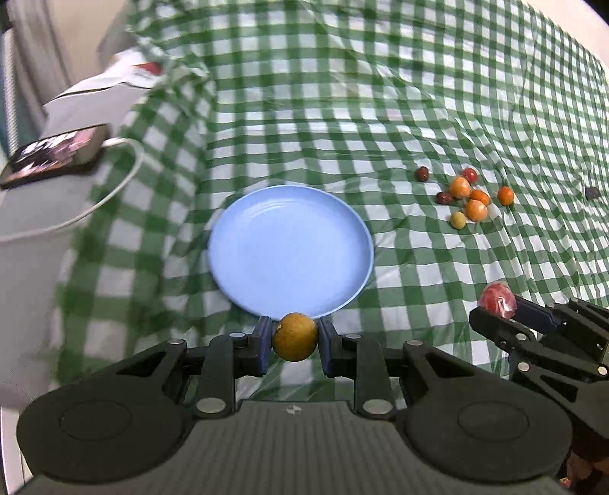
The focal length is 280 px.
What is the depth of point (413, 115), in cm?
55.6
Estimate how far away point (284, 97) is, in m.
0.541
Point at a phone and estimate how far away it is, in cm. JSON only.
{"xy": [72, 152], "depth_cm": 22.3}
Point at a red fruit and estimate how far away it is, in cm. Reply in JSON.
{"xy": [498, 299], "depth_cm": 16.4}
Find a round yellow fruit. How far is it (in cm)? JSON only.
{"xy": [295, 337], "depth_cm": 12.5}
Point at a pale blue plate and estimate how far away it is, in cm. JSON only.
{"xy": [286, 249], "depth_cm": 36.3}
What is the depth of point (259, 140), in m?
0.493
